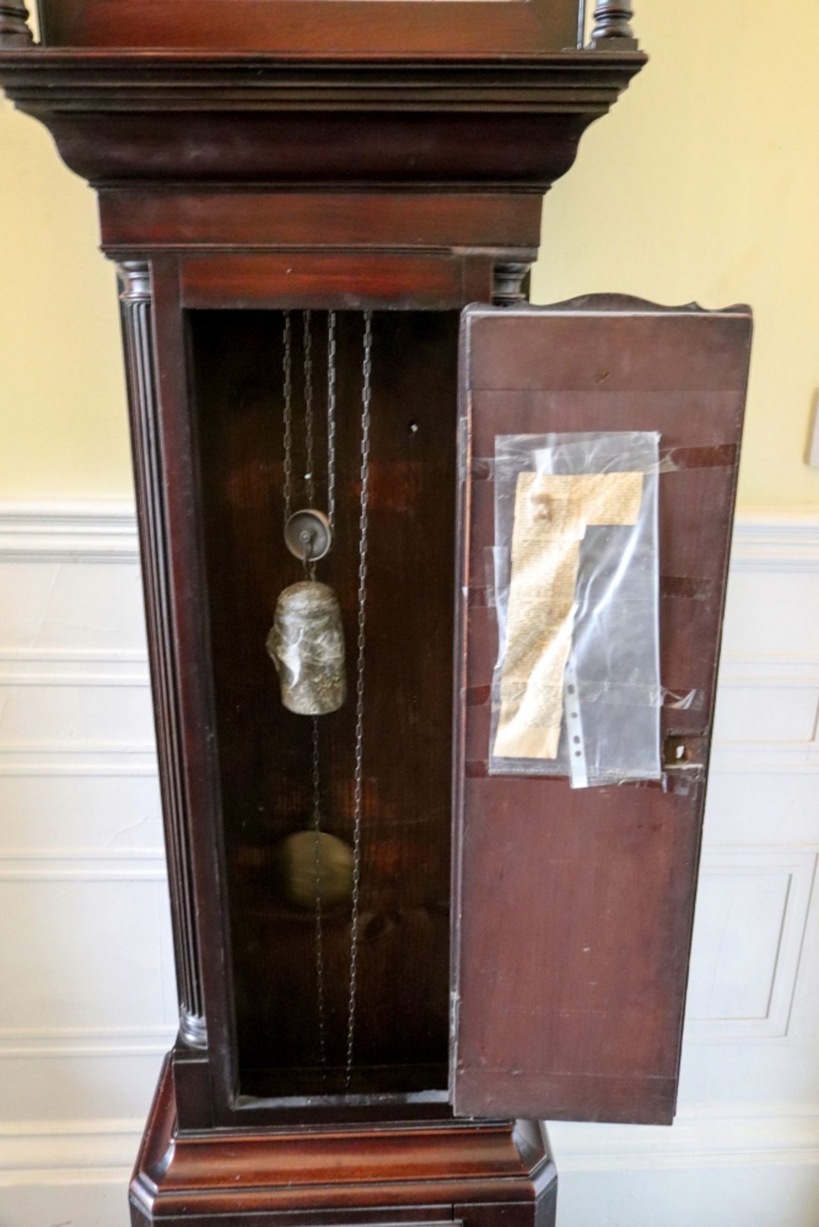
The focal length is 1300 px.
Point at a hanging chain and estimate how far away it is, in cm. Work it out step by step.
Pixel: (357, 728)
Edge pixels: (345, 1084), (370, 310)
Apparent size = sqrt((370 - 345)^2 + (1084 - 310)^2) = 774 px
Real size: about 98.5 cm
Distance = focal length * real size / apparent size = 1300 * 98.5 / 774 = 165.4 cm
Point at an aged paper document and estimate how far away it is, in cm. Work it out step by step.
Pixel: (550, 598)
Edge pixels: (513, 757), (577, 475)
Apparent size = sqrt((577 - 513)^2 + (757 - 475)^2) = 289 px
Real size: about 28.3 cm
Distance = focal length * real size / apparent size = 1300 * 28.3 / 289 = 127.3 cm
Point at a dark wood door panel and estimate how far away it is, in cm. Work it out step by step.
Pixel: (613, 844)
Edge pixels: (564, 1114), (619, 298)
Apparent size = sqrt((619 - 564)^2 + (1114 - 298)^2) = 818 px
Real size: about 84.3 cm
Distance = focal length * real size / apparent size = 1300 * 84.3 / 818 = 134.0 cm
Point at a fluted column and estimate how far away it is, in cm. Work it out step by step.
Pixel: (161, 642)
Edge pixels: (130, 268), (198, 1047)
Apparent size = sqrt((198 - 130)^2 + (1047 - 268)^2) = 782 px
Real size: about 84.3 cm
Distance = focal length * real size / apparent size = 1300 * 84.3 / 782 = 140.1 cm
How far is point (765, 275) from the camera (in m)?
1.771
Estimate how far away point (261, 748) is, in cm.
163.8
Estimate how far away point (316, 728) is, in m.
1.636
